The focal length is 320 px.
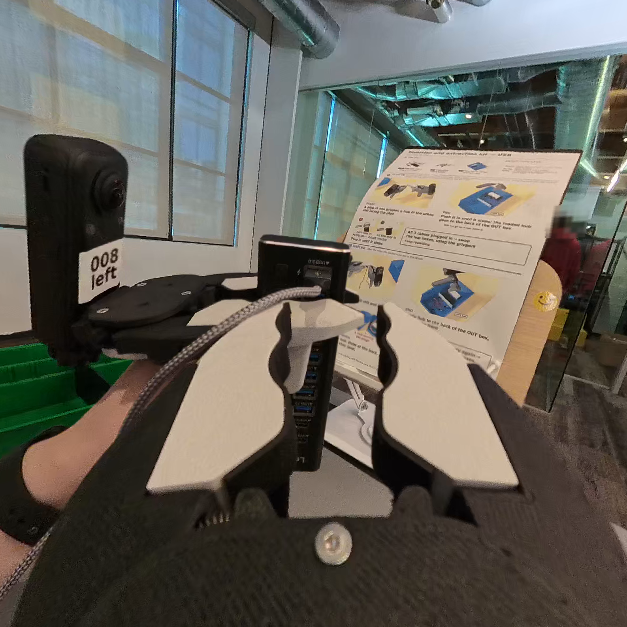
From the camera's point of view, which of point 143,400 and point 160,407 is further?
point 143,400

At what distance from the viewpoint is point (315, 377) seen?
0.199 metres

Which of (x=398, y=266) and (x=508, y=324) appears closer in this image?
(x=508, y=324)

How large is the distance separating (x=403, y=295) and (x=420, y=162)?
269mm

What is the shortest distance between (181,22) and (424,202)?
3351 millimetres

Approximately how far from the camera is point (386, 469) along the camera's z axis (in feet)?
0.237

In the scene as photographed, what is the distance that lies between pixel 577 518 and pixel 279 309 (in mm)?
98

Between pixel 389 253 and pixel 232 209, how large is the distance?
3355 millimetres

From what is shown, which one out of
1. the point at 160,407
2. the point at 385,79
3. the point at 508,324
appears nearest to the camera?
the point at 160,407

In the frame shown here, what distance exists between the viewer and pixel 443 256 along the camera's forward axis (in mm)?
435

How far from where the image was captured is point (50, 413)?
505 mm

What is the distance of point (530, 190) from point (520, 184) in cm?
2.2

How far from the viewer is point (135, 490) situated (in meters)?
0.063

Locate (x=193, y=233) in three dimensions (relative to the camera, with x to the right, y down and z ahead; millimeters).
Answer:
(-1162, -787, 3250)

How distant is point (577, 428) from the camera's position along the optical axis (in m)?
2.126

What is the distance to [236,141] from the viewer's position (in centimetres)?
338.0

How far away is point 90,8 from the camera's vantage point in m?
2.292

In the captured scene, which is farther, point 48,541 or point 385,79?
point 385,79

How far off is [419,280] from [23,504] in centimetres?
43.2

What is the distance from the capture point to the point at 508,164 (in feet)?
1.559

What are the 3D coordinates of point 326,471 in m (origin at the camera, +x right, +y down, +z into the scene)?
(0.020, 0.228, 0.452)

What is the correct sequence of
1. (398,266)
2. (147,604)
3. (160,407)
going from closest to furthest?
(147,604) → (160,407) → (398,266)

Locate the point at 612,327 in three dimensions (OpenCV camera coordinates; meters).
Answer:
(4.434, 0.205, 4.367)
